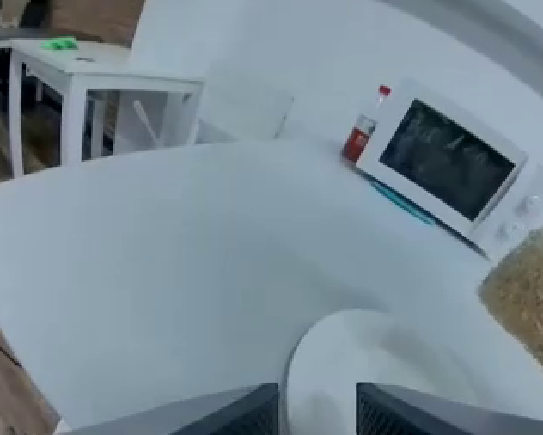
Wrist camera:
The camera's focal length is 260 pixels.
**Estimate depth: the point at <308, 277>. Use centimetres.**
20.9 cm

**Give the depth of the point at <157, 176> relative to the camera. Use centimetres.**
26.5 cm

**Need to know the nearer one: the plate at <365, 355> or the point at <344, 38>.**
the plate at <365, 355>

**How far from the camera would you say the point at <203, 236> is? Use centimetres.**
20.9 cm

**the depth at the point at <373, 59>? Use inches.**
35.4 in

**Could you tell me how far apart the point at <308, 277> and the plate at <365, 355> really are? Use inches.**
3.1 in

